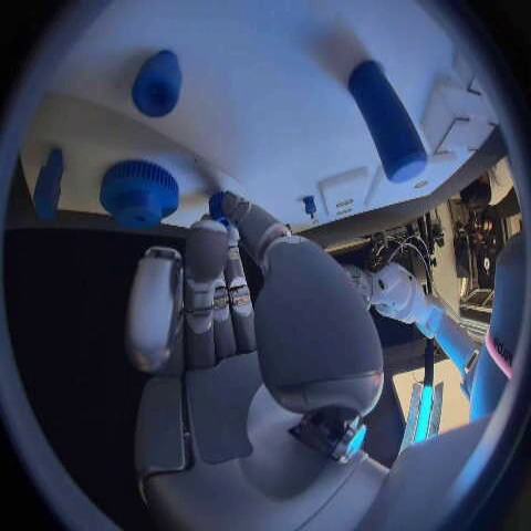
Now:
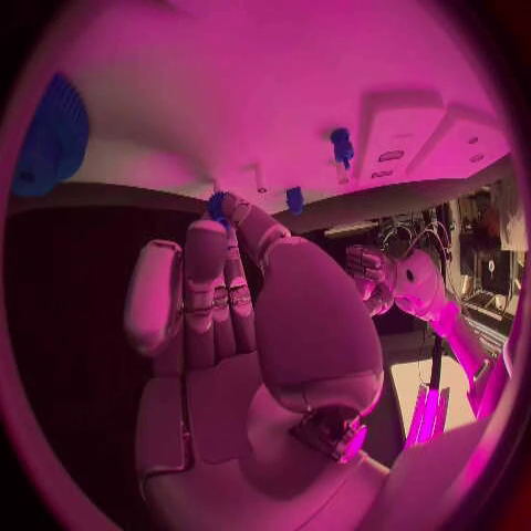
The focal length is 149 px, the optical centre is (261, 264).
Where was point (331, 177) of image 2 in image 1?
[309, 217]
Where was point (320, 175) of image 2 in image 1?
[300, 217]
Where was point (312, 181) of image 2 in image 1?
[296, 221]
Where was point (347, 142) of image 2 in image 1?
[312, 203]
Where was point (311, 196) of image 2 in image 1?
[297, 229]
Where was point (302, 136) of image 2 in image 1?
[285, 203]
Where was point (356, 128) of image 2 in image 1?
[318, 194]
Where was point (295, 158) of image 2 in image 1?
[283, 212]
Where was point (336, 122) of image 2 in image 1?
[304, 195]
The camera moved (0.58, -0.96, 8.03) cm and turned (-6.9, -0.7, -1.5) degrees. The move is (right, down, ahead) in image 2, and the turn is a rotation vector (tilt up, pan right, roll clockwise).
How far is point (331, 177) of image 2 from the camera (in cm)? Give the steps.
Match in image 1: (309, 217)
Lens distortion: too large to triangulate
Depth ≈ 14.9 cm
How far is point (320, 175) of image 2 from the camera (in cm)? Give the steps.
Match in image 1: (300, 217)
Lens distortion: too large to triangulate
Depth ≈ 14.3 cm
